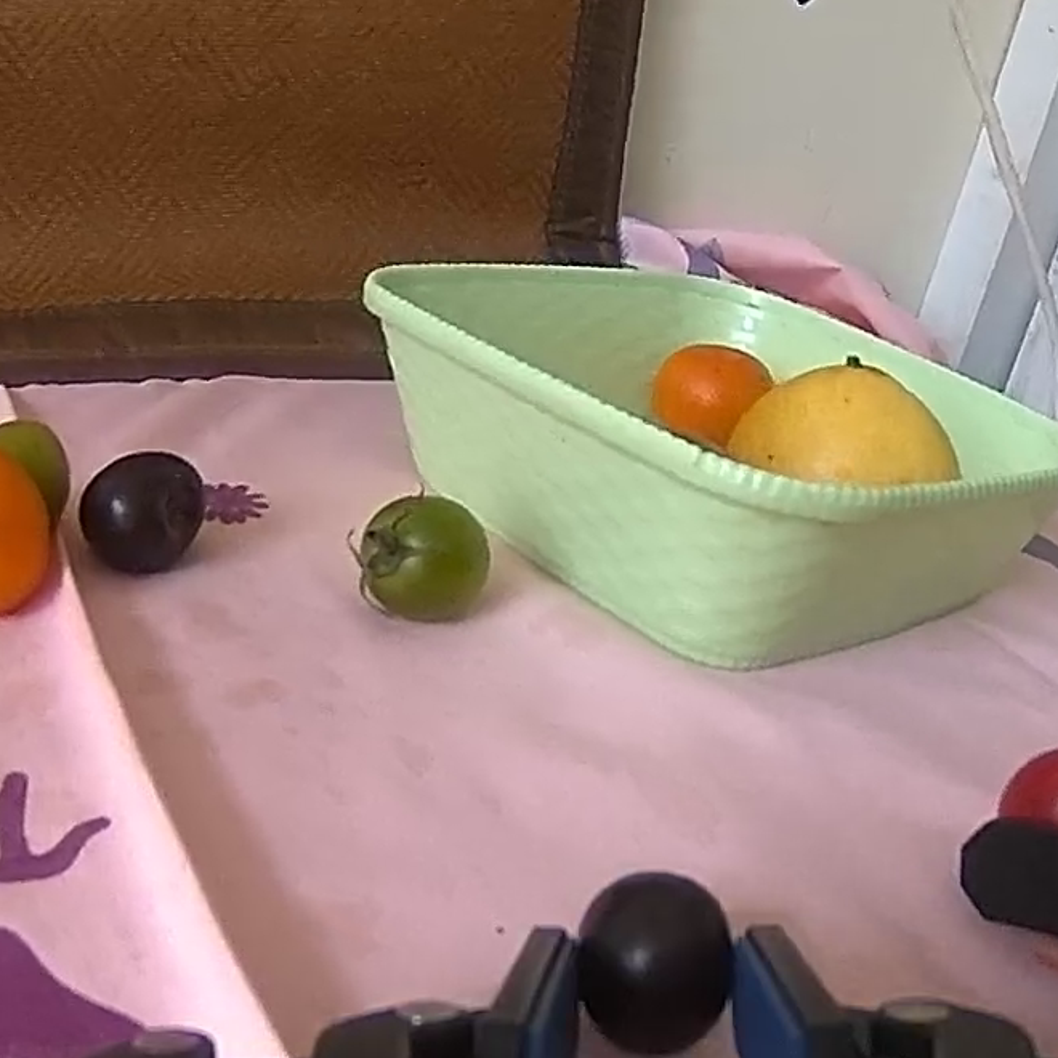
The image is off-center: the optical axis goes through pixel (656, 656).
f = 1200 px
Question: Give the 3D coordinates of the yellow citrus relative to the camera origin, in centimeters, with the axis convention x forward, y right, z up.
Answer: (29.6, 4.4, 6.4)

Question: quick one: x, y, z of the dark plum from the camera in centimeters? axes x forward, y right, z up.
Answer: (24.3, -11.7, 3.7)

